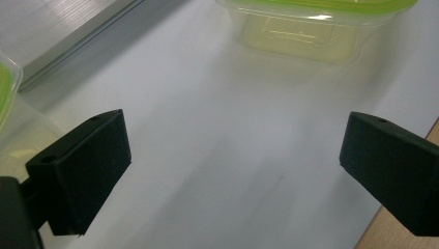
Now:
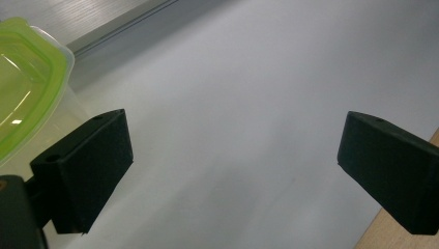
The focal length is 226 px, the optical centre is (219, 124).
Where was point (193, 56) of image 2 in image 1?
[169, 53]
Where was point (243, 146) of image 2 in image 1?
[226, 146]
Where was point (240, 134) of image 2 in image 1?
[222, 133]
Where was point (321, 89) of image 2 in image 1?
[310, 72]
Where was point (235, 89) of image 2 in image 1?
[215, 84]
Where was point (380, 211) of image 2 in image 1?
[384, 207]
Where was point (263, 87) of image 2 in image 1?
[245, 78]
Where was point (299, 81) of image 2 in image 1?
[285, 66]
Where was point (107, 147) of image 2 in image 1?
on the gripper
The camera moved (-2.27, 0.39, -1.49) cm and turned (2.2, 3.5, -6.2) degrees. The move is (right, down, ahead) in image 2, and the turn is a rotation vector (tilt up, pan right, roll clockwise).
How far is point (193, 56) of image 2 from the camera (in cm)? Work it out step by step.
Same point in image 1: (169, 53)
Lens distortion: small
With the camera's turn undone = (169, 53) rotated by (-2.2, -3.5, 6.2) degrees = (163, 56)
Shift in x = 163 - 193 = -30 px
Pixels from centre = 163 - 219 = -56 px
Depth = (focal length * move right - pixels from centre * move ahead) / shift = (226 * (-2.27) - (-56) * (-1.49)) / (-30) = (-513.02 - 83.44) / (-30) = -596.46 / (-30) = 19.9 cm
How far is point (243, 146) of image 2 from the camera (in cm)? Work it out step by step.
Same point in image 1: (226, 146)
Lens distortion: small
With the camera's turn undone = (226, 146) rotated by (-2.2, -3.5, 6.2) degrees = (209, 155)
Shift in x = 209 - 243 = -34 px
Pixels from centre = 209 - 219 = -10 px
Depth = (focal length * move right - pixels from centre * move ahead) / shift = (226 * (-2.27) - (-10) * (-1.49)) / (-34) = (-513.02 - 14.9) / (-34) = -527.92 / (-34) = 15.5 cm
